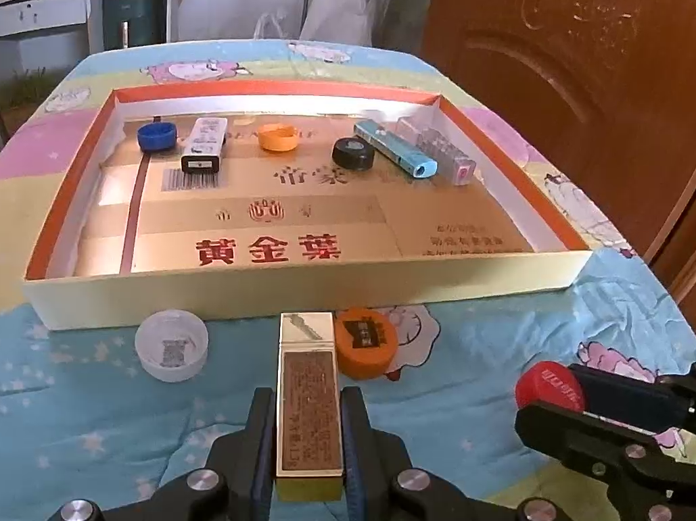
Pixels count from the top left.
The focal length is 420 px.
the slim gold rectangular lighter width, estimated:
1.7 cm
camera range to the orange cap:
17.1 cm
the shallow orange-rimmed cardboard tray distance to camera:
17.9 cm
